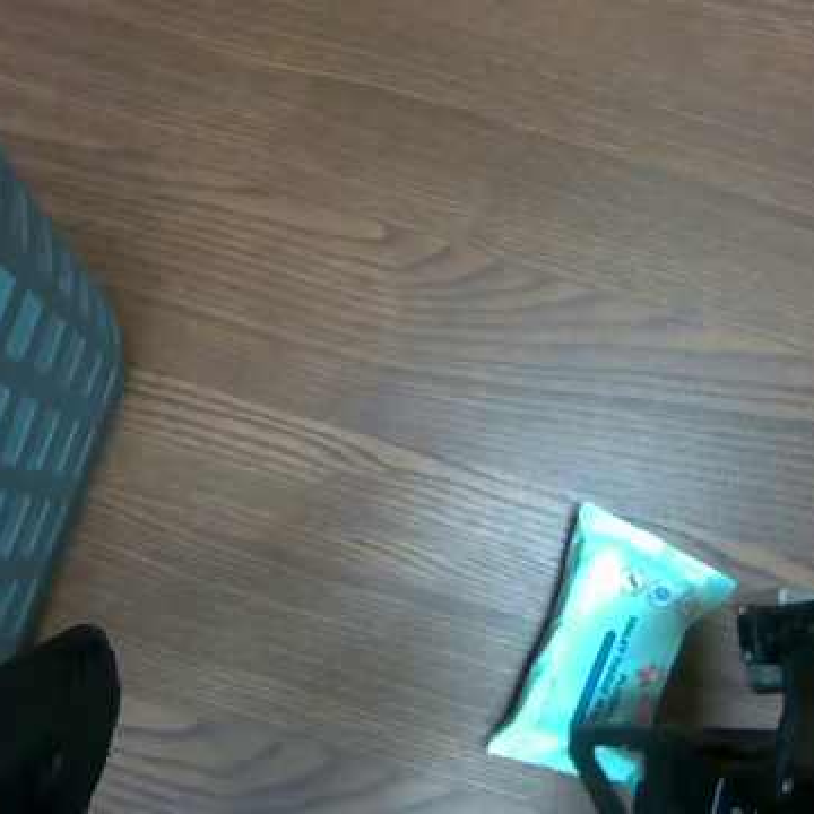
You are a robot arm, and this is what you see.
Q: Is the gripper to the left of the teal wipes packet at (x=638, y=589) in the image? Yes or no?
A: Yes.
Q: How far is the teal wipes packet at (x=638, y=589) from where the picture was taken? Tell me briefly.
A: Roughly 37.3 centimetres.
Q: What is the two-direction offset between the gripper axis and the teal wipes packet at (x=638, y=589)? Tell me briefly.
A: Move 7.5 centimetres to the right and 17.4 centimetres down.
